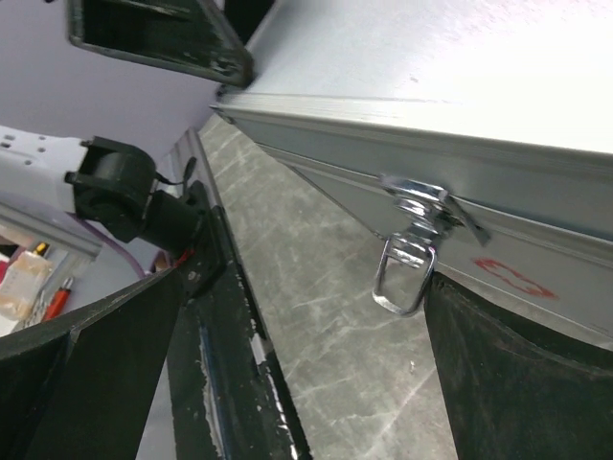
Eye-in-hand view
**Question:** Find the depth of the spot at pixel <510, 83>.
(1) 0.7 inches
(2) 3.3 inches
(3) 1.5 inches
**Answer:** (2)

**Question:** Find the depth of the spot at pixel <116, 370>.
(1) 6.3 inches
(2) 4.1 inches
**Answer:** (2)

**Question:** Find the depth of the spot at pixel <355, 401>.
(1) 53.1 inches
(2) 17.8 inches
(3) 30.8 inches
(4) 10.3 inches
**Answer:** (4)

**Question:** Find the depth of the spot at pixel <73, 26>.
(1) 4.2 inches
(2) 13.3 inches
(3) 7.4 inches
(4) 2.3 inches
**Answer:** (3)

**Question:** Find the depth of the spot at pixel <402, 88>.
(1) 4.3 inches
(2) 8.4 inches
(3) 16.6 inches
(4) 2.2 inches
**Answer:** (1)

